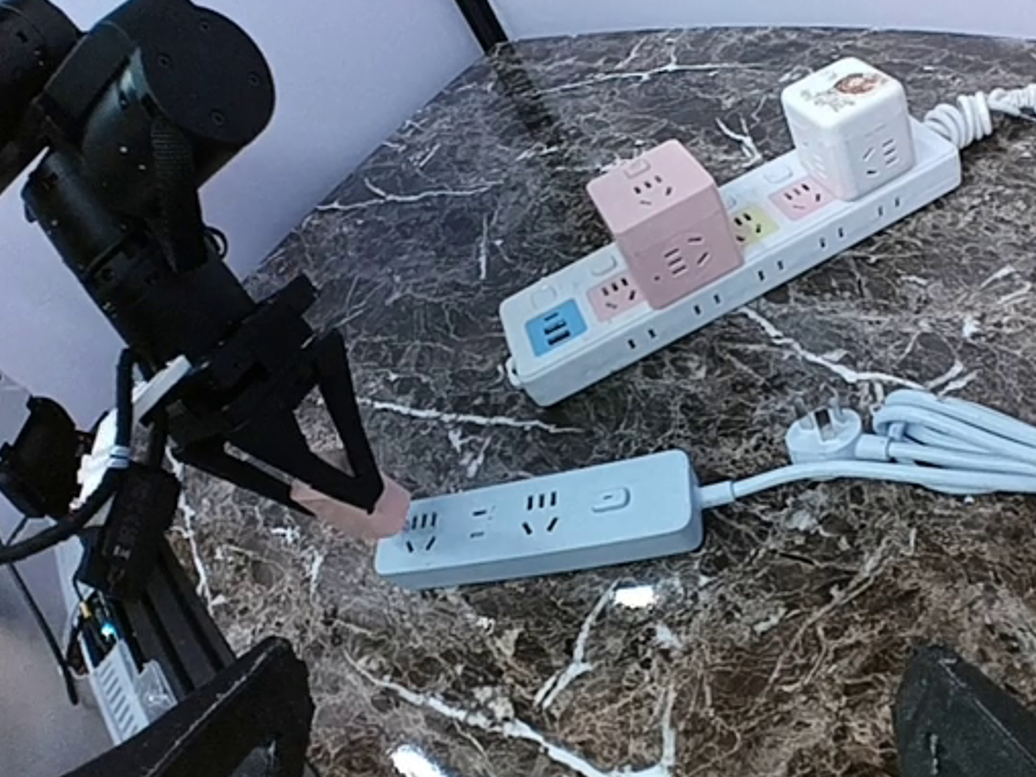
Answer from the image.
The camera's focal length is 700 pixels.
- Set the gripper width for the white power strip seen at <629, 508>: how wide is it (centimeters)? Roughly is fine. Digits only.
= 5
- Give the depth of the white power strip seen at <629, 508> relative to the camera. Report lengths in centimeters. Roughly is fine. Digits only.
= 31
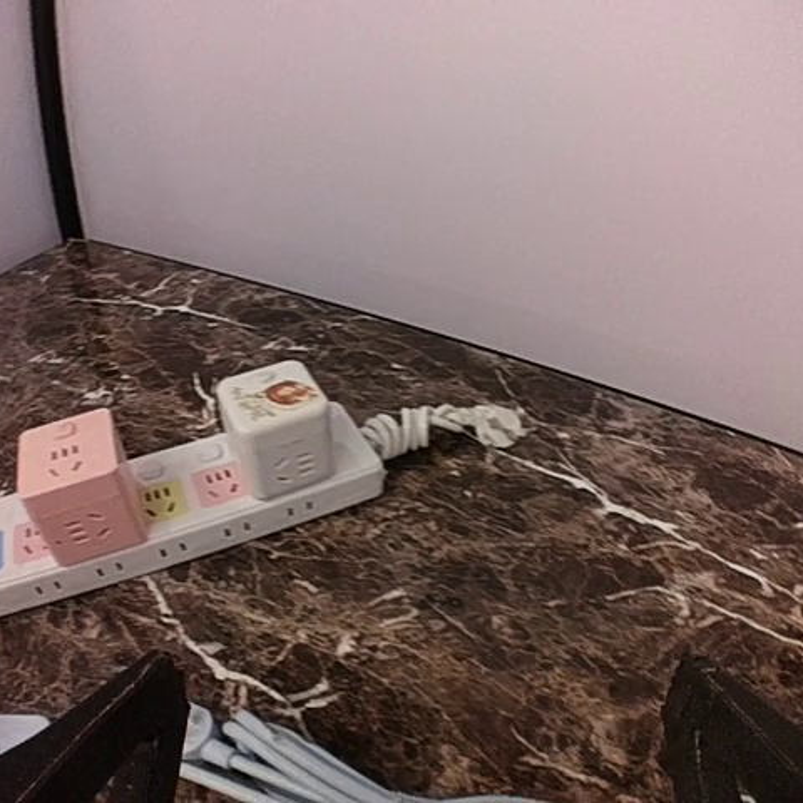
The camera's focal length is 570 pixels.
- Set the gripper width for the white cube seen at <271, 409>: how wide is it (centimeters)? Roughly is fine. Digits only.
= 6
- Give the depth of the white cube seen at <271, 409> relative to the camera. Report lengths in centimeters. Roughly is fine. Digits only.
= 31
